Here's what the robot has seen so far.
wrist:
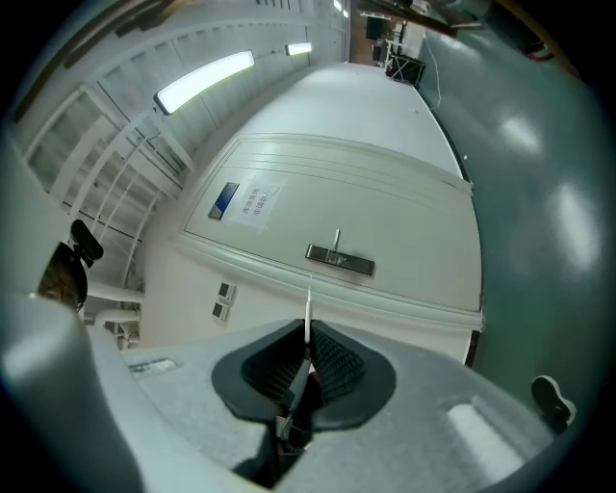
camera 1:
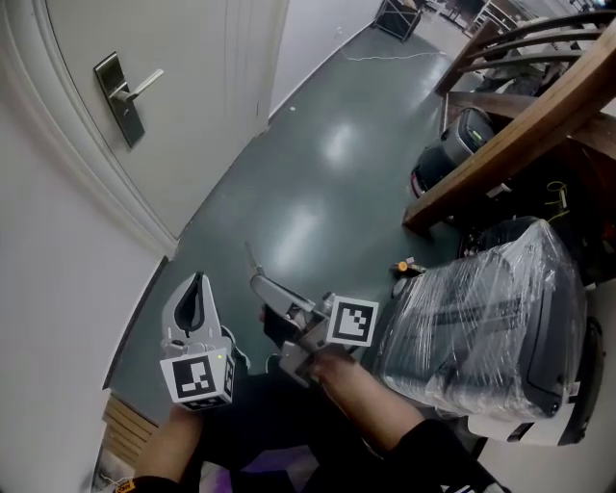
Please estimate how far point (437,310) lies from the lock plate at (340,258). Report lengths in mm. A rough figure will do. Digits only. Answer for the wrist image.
568
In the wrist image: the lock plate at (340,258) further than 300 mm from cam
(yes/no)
Yes.
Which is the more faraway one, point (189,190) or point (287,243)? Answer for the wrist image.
point (189,190)
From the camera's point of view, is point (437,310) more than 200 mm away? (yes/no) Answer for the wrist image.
Yes.
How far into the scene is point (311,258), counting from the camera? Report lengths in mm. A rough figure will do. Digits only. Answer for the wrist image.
680
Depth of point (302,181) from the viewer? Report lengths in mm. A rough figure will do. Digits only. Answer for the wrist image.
824
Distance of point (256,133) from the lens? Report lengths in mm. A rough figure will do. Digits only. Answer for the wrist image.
1019
